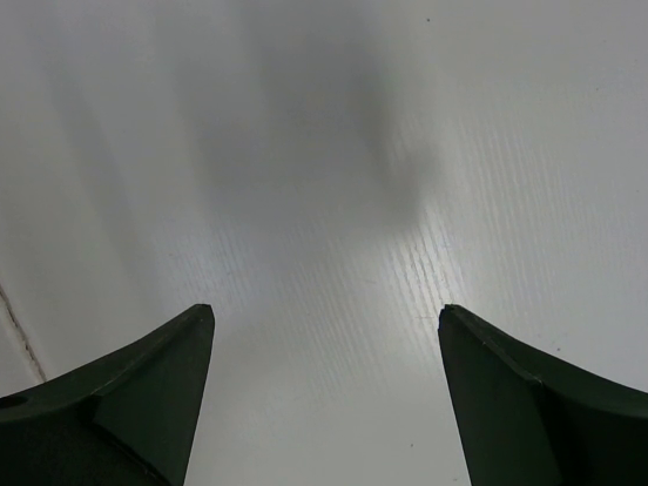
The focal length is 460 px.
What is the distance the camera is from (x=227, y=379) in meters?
0.316

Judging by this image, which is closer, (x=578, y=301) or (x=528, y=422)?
(x=528, y=422)

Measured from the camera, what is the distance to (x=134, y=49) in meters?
0.272

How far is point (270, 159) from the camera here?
28.0cm

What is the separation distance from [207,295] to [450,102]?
0.629 feet

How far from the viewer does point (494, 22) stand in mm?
253

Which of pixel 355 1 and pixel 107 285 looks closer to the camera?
pixel 355 1

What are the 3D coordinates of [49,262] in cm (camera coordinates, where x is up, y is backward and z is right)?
(-1.3, -30.7, -18.1)

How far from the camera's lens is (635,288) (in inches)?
10.97

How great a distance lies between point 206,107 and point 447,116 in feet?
0.467

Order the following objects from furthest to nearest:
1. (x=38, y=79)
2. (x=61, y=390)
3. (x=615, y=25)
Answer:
(x=38, y=79) > (x=615, y=25) > (x=61, y=390)

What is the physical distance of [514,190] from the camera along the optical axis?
0.892ft

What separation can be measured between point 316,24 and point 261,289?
0.532ft

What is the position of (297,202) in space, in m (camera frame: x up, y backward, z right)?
(0.025, -0.284, -0.016)

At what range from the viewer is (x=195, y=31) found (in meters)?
0.267

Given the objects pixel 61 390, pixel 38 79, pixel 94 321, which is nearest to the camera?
pixel 61 390

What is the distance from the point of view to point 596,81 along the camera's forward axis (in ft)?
0.836

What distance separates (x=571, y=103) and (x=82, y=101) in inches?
11.33

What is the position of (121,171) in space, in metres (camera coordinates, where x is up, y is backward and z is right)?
(0.044, -0.289, -0.126)

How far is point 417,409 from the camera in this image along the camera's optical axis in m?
0.309

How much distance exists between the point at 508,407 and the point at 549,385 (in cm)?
1.5

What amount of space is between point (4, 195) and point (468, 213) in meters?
0.294

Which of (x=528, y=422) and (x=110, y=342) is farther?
(x=110, y=342)
